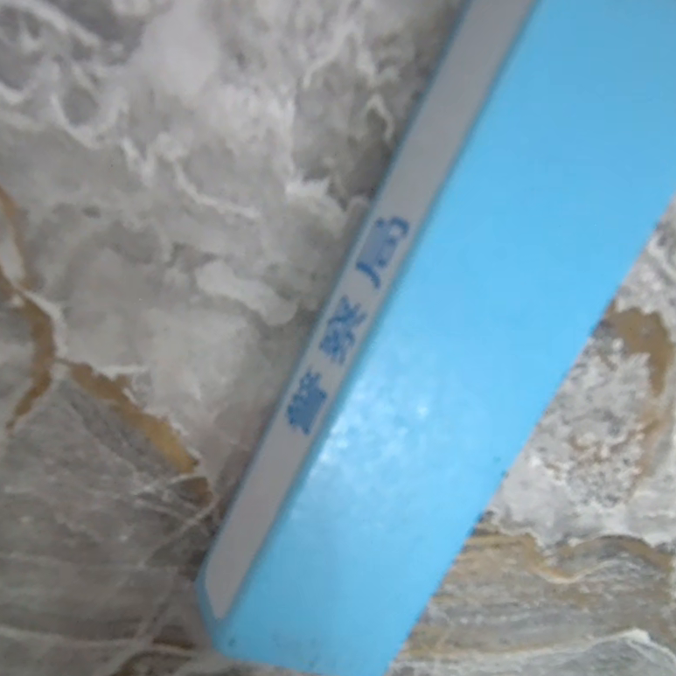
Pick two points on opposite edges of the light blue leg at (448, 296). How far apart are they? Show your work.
Real span ≈ 3.1 cm
Opposite edges: (354, 241), (570, 369)
Span in pixels = √((570 - 354)² + (369 - 241)²) = 251 px
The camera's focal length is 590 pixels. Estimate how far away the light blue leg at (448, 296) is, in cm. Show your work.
Distance = focal length × real span / span in pixels = 590 × 3.1 / 251 = 7.3 cm
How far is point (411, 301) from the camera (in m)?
0.064
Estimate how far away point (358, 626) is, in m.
0.081
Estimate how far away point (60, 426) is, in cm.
7.3
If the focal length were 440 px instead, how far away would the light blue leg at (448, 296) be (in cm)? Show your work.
Distance = focal length × real span / span in pixels = 440 × 3.1 / 251 = 5.4 cm
